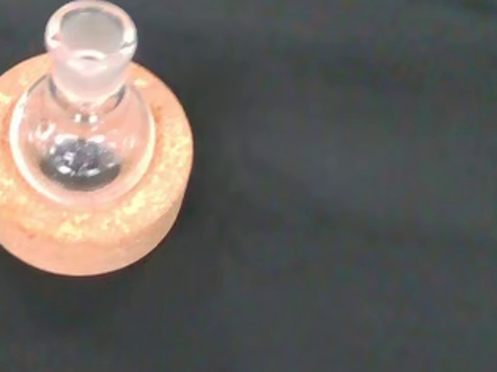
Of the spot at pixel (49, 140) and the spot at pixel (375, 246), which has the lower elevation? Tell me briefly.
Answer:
The spot at pixel (375, 246) is lower.
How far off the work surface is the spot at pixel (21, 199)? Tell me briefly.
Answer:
It's 0.028 m up.
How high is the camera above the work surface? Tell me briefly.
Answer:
The camera is at 0.321 m.
